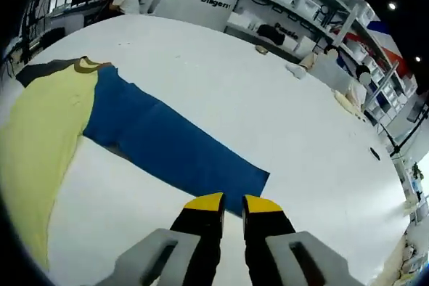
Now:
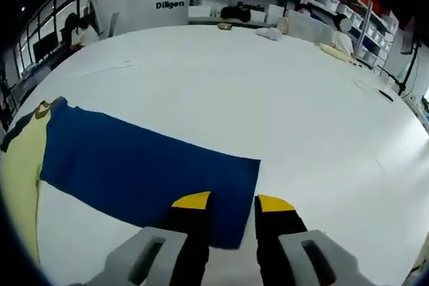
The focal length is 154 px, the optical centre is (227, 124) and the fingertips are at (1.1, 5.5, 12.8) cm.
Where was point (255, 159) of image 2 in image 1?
[266, 171]
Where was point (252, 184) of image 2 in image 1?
[259, 192]
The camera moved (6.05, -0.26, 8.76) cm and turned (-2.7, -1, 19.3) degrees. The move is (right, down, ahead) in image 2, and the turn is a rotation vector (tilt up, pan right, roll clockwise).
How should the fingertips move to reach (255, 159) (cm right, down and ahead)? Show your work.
Match in image 1: (266, 171)
Lens distortion: too large to triangulate
Depth by eye ~ 15.5 cm
Right of the camera = (x - centre x) * depth / focal length = (255 - 227) * 15.5 / 154 = 2.8 cm
Down from the camera = (y - centre y) * depth / focal length = (159 - 124) * 15.5 / 154 = 3.5 cm
From the fingertips = (right, down, depth) - fingertips = (2.8, 3.5, 15.5) - (1.1, 5.5, 12.8) = (1.7, -2.0, 2.7) cm
Would closing now pinch that exact spot? no
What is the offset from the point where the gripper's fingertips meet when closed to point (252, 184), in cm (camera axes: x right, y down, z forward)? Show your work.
Match in image 1: (259, 192)
Lens distortion: too large to triangulate
Depth by eye ~ 13.4 cm
Right of the camera ~ 2.3 cm
Down from the camera ~ 5.5 cm
From the fingertips = (right, down, depth) - fingertips = (2.3, 5.5, 13.4) - (1.1, 5.5, 12.8) = (1.2, 0.0, 0.6) cm
Would closing now pinch that exact spot? maybe
